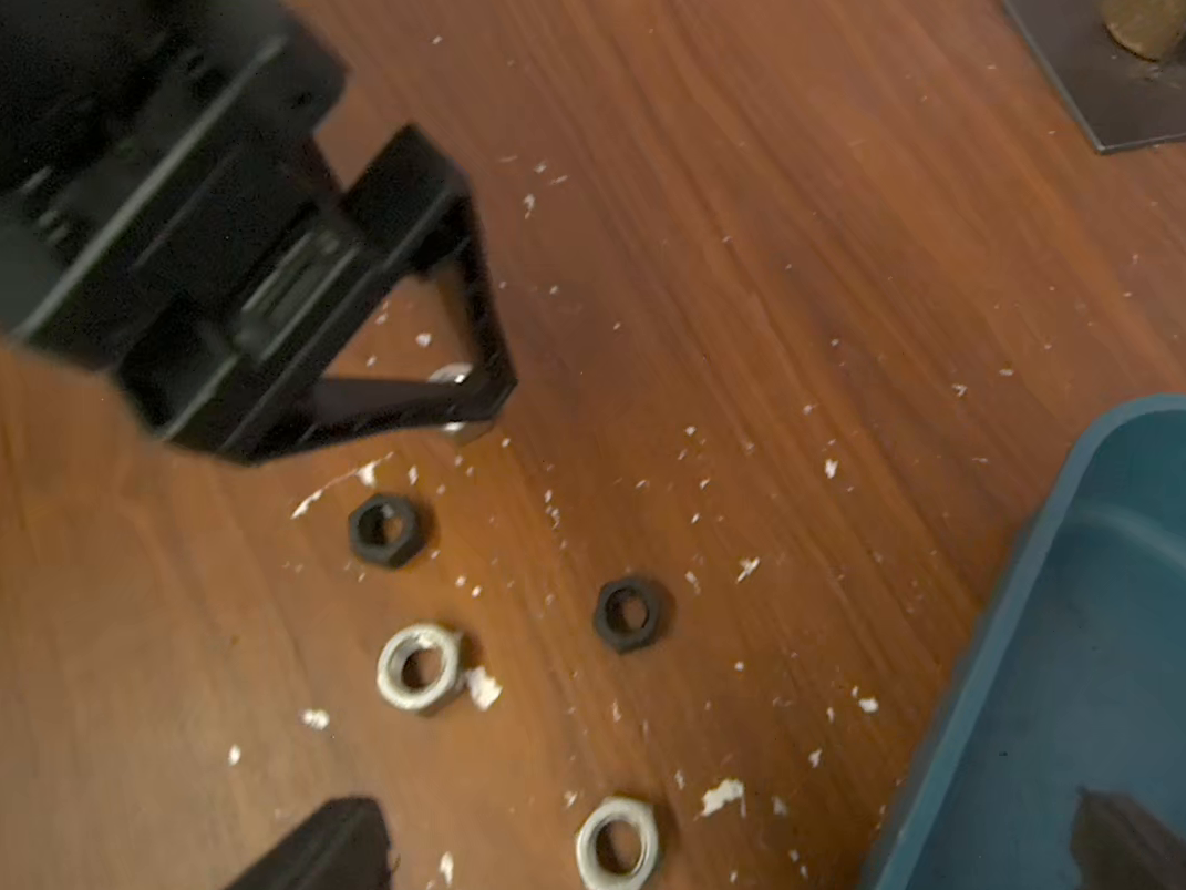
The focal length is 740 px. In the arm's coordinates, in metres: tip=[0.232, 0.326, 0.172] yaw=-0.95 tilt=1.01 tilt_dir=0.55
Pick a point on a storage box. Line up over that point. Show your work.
Storage box: at (1124, 579)
Where the gripper would land: (665, 883)
Gap right in the picture: about 0.170 m
Gap up in the picture: about 0.096 m
Picture right, in the arm's axes = (cos(yaw), sin(yaw)) = (cos(-0.95), sin(-0.95)) = (0.582, -0.813)
Picture up, in the arm's axes = (-sin(yaw), cos(yaw)) = (0.813, 0.582)
Move = gap right * picture right + gap up * picture up = 0.170 * (0.582, -0.813) + 0.096 * (0.813, 0.582) = (0.177, -0.082) m
Target = tip + move = (0.232, 0.326) + (0.177, -0.082) = (0.409, 0.244) m
Distance to move = sqrt(0.177^2 + (-0.082)^2) = 0.195 m
Already lined up (within 0.02 m)? 0.195 >= 0.02, so no
